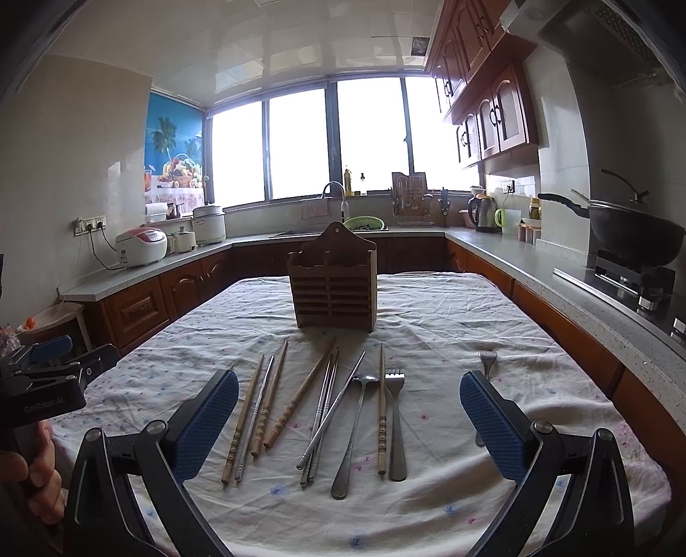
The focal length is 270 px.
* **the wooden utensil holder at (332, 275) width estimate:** 151mm.
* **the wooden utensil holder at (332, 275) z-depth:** 439mm.
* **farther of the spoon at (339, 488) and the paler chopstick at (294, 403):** The paler chopstick.
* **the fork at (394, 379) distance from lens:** 298mm.
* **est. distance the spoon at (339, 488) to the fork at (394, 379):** 150mm.
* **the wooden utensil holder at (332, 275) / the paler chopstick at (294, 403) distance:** 225mm.
